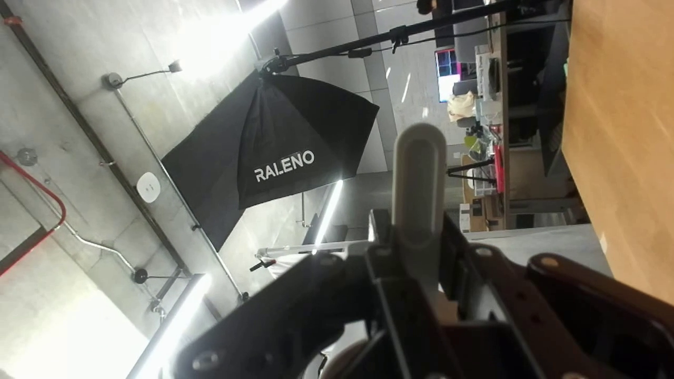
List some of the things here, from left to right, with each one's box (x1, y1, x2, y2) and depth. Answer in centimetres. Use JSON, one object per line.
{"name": "fluorescent tube light", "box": [127, 274, 211, 379], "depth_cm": 243.6}
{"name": "white round ceiling device", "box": [136, 172, 161, 203], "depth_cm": 287.0}
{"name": "fluorescent tube light", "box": [177, 0, 288, 78], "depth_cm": 365.4}
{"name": "black light stand", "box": [261, 0, 545, 74], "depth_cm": 90.8}
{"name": "computer monitor", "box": [435, 48, 461, 103], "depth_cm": 523.3}
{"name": "beige cloth bag", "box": [448, 91, 475, 122], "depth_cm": 340.7}

